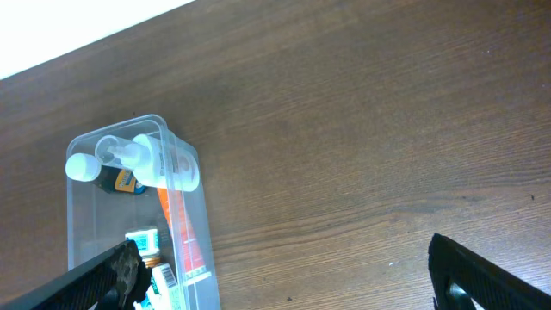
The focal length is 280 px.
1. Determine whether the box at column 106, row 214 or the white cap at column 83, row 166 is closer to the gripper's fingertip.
The white cap
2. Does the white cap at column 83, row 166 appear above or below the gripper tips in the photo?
Above
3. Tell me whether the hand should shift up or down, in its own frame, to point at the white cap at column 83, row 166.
Down
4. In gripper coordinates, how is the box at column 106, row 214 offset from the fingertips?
22.6 cm to the left / 15.8 cm down / 23.2 cm forward
